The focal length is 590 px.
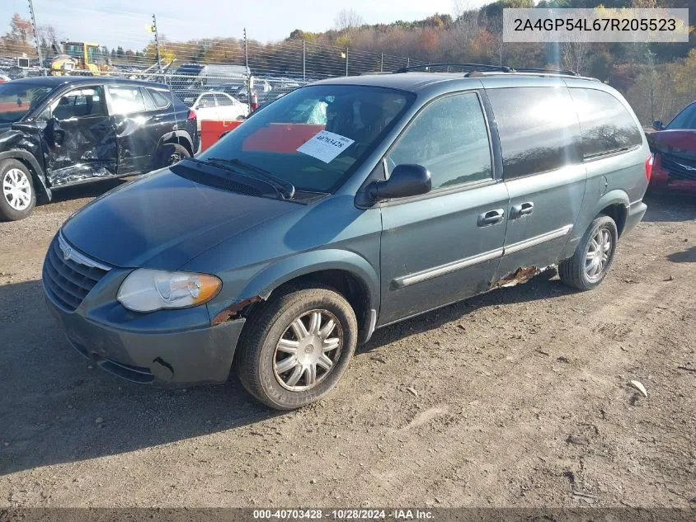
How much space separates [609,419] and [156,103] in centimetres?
794

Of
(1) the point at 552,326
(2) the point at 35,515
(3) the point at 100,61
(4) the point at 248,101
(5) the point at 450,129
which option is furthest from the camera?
(3) the point at 100,61

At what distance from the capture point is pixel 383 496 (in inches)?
108

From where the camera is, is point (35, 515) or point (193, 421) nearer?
point (35, 515)

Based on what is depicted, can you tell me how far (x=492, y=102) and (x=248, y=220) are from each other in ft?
6.87

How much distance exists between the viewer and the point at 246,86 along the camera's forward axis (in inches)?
717

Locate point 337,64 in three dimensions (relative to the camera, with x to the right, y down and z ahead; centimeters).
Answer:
(-43, -814, 2444)

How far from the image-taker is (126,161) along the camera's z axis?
836cm

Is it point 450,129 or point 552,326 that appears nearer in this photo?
point 450,129

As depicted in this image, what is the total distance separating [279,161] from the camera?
3.78 m

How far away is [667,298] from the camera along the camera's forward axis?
534 centimetres

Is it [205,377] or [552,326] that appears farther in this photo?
[552,326]

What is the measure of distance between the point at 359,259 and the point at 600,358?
2052 mm

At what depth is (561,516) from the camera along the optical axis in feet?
8.84

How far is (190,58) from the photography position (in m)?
24.4

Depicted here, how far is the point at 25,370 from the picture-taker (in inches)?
143

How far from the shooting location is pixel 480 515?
106 inches

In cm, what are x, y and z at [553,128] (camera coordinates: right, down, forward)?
(160, -104, 459)

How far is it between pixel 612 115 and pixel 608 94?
0.21m

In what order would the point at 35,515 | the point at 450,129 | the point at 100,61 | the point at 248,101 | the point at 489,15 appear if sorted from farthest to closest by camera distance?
the point at 489,15, the point at 100,61, the point at 248,101, the point at 450,129, the point at 35,515

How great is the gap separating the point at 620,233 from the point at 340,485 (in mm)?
4052

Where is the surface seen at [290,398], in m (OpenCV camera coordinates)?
(-0.32, 0.78, 3.32)

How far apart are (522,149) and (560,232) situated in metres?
0.85
